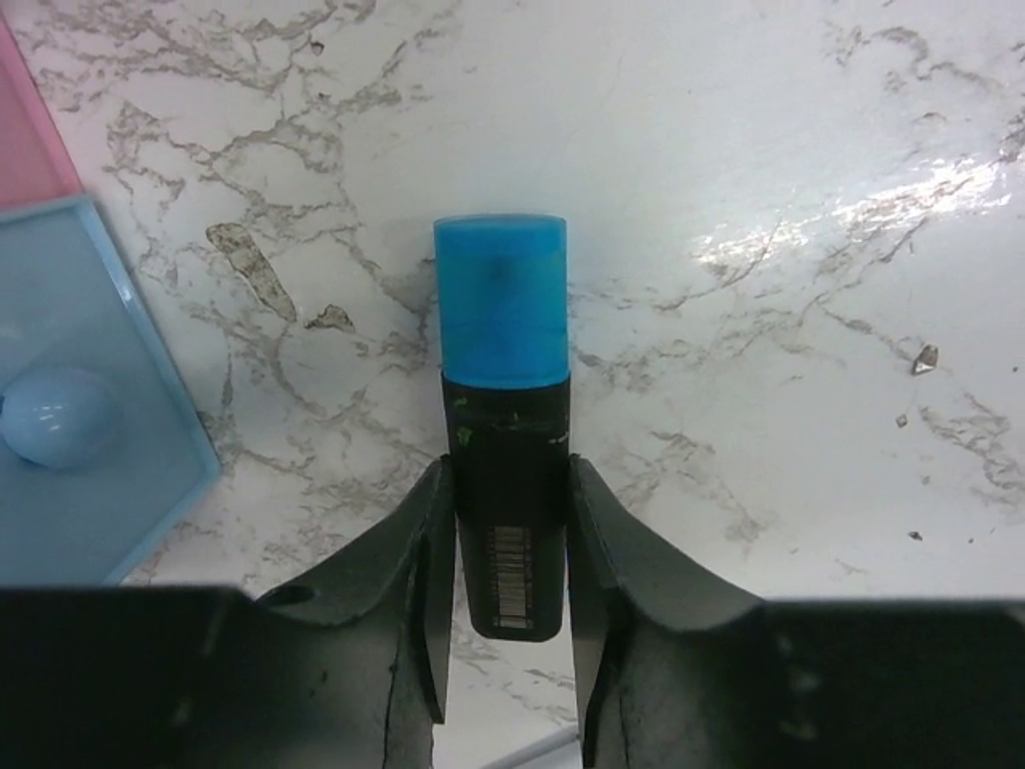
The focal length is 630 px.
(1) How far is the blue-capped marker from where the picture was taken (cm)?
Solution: about 11.4 centimetres
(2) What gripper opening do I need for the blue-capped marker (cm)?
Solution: about 2.5 centimetres
